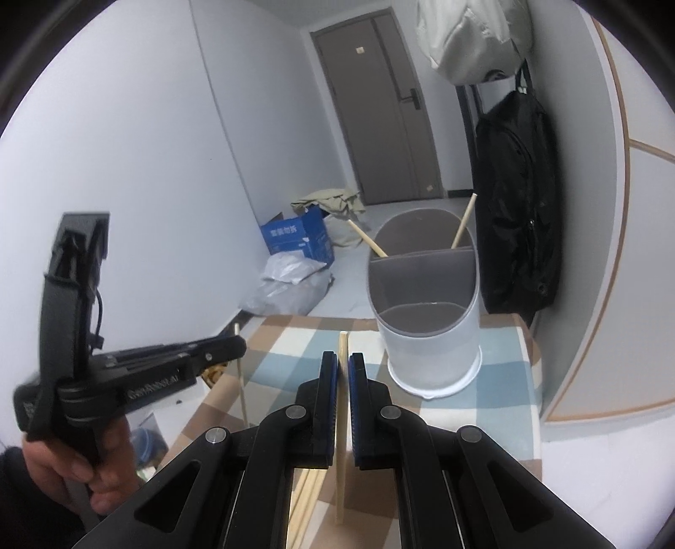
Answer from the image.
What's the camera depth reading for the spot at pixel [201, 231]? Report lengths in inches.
That's 40.3 inches.
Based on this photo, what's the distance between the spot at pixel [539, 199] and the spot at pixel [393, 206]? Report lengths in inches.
It comes to 81.4 inches.
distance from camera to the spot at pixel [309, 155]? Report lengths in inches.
The camera is 70.6 inches from the spot at pixel [309, 155].
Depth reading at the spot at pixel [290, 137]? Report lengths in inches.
61.8 inches, roughly.
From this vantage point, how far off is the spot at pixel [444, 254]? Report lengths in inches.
I'd say 8.9 inches.
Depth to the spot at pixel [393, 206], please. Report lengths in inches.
Its depth is about 88.9 inches.
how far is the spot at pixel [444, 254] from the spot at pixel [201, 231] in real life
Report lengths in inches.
Straight line: 43.7 inches.
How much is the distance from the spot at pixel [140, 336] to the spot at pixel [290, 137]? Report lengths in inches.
The distance is about 61.1 inches.
